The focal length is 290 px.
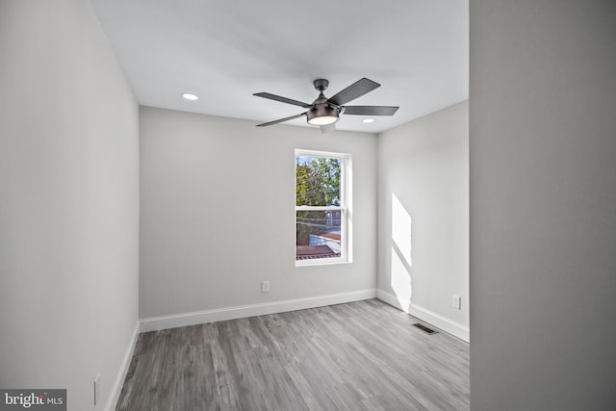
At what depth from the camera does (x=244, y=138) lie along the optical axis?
12.3 ft

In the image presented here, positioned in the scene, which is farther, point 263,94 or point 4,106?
point 263,94

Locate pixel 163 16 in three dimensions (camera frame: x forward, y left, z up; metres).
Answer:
(1.73, 0.87, 1.14)

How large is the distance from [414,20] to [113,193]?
2.33m

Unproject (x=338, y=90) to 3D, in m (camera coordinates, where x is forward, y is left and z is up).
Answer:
(2.83, -0.30, 1.13)

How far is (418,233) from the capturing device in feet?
12.3

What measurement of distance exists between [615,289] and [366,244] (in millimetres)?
3786

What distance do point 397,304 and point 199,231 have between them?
9.45ft

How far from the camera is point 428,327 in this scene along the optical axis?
11.3 ft

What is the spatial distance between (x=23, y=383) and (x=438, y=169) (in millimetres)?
3688

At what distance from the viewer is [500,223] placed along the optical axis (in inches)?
41.6

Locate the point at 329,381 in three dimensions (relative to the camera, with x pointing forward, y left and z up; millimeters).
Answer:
(2365, -178, -1451)

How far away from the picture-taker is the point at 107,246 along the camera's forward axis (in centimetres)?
190

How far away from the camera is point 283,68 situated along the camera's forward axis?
2395 millimetres

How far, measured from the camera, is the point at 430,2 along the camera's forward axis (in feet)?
5.30

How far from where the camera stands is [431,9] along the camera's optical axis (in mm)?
1670

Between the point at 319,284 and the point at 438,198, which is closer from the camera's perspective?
the point at 438,198

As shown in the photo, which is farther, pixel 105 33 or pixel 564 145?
pixel 105 33

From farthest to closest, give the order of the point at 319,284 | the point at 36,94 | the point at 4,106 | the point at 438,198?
the point at 319,284 > the point at 438,198 > the point at 36,94 > the point at 4,106

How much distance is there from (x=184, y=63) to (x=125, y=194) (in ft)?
4.04

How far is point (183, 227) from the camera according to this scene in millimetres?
3453

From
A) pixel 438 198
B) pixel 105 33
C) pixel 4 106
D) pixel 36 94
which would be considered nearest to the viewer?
pixel 4 106

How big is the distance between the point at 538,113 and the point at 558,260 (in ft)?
1.54
